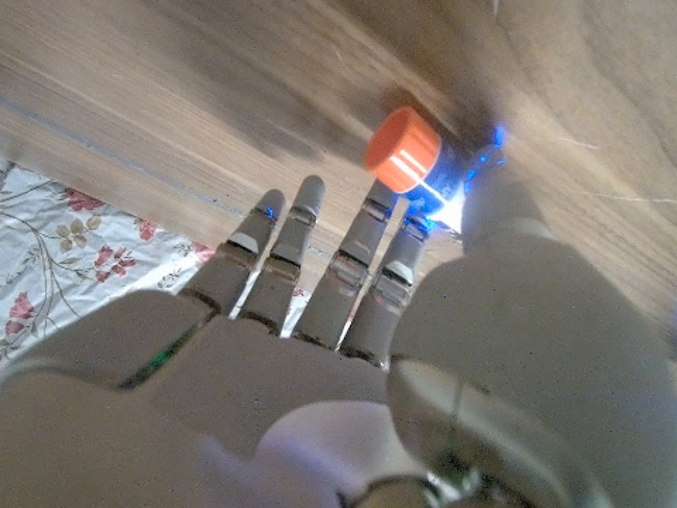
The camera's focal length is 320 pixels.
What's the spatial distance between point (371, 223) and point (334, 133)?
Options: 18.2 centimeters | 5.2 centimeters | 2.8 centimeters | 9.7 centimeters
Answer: 5.2 centimeters
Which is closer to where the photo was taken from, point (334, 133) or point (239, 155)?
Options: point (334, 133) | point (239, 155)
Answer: point (334, 133)
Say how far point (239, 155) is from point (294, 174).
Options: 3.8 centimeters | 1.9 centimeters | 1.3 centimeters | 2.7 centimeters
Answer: 3.8 centimeters
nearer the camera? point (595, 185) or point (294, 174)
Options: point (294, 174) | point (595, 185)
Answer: point (595, 185)
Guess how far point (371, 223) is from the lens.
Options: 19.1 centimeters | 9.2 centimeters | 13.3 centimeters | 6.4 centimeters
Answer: 13.3 centimeters
